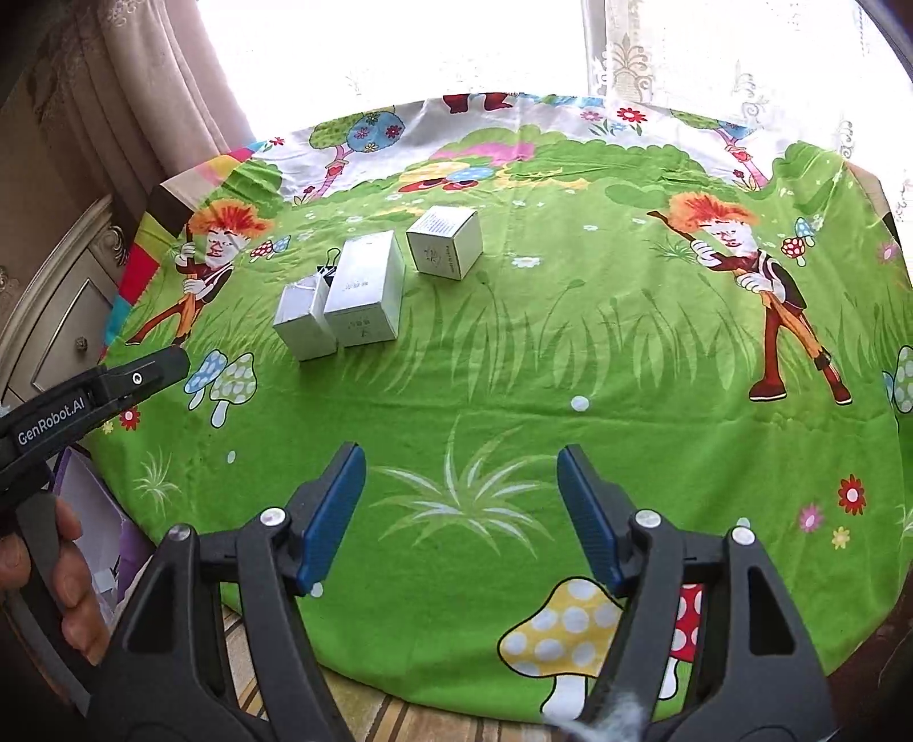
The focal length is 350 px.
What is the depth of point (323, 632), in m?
0.127
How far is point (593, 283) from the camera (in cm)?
23.8
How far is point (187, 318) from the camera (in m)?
0.317
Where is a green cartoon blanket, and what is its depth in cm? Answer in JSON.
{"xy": [686, 297], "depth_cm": 21.6}
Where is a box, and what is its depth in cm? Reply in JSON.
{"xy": [445, 238], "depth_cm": 23.2}
